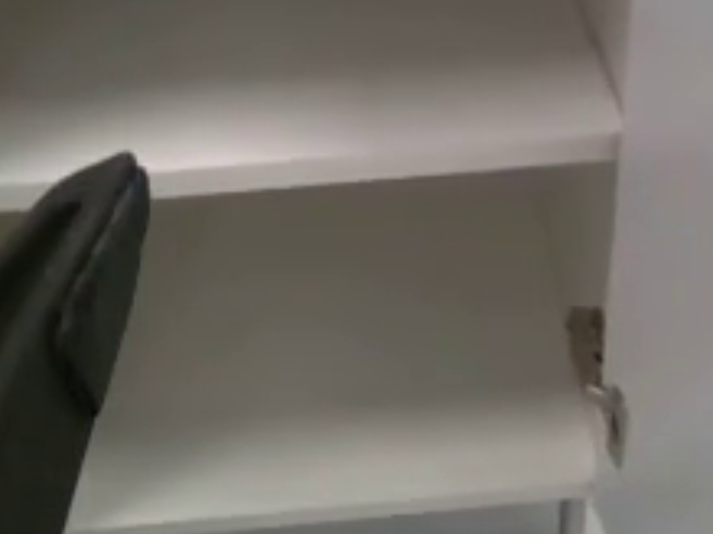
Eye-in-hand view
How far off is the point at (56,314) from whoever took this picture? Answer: 10.4 cm, roughly.
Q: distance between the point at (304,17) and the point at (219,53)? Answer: 5.9 cm or so.
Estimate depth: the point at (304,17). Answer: 64.1 cm, roughly.
